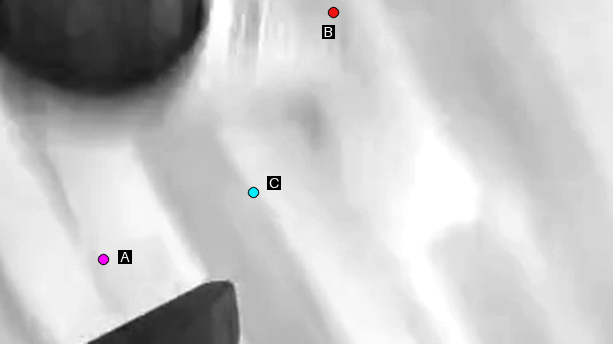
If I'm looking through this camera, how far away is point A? Its depth is about 337 millimeters.
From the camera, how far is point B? Looks like 294 millimeters.
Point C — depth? 314 millimeters.
